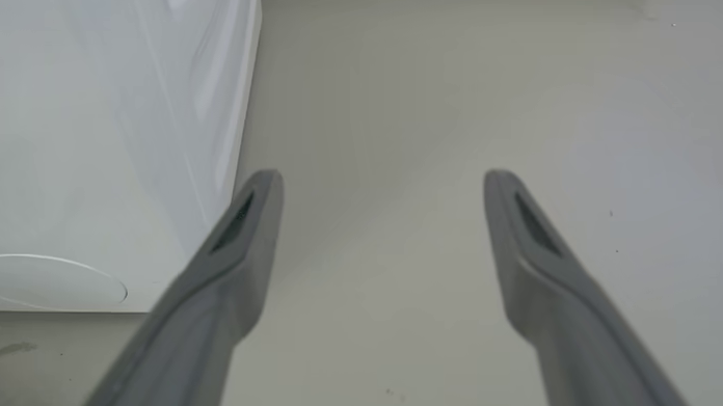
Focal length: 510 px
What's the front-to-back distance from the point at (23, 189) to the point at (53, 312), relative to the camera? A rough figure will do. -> 182 millimetres
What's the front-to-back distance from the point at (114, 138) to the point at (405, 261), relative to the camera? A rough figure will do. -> 269 millimetres
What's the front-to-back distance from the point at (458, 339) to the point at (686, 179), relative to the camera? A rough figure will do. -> 122 millimetres
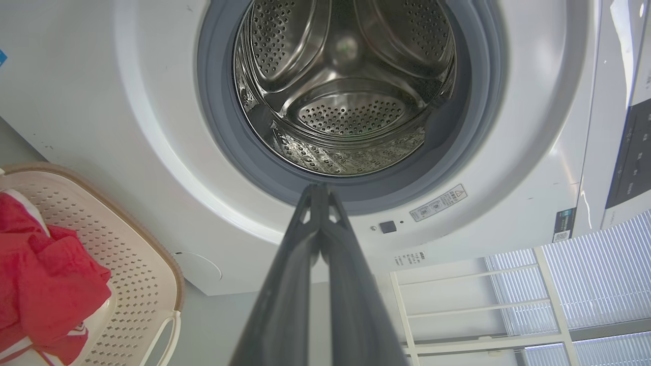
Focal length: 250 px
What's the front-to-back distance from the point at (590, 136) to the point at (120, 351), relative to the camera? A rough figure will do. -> 91 millimetres
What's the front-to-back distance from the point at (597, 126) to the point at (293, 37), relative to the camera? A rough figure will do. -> 355 millimetres
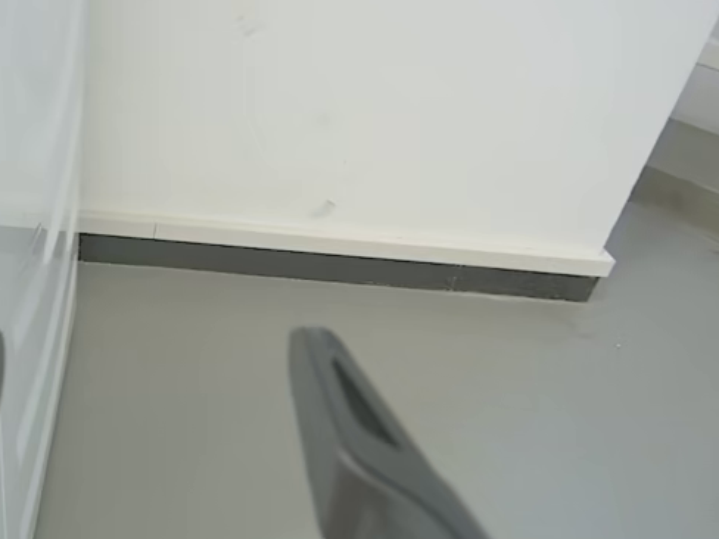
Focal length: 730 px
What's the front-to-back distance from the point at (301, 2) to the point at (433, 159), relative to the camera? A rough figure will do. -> 130 millimetres
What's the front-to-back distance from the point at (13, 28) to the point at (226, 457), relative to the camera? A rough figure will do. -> 400 millimetres
